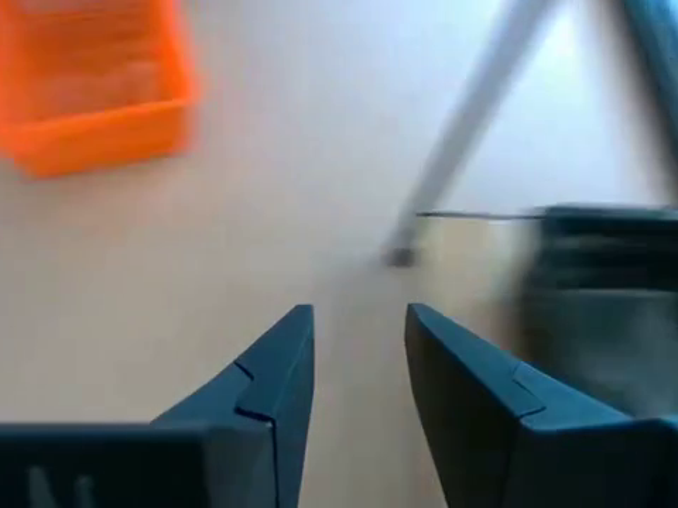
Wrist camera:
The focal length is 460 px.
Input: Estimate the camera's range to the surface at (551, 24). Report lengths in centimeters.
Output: 35 cm
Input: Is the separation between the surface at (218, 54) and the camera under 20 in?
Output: yep
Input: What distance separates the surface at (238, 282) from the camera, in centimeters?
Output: 25 cm
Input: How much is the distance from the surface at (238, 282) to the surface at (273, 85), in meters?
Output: 0.14 m
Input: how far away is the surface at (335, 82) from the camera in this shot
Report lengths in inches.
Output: 12 in
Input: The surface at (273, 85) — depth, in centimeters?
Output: 30 cm
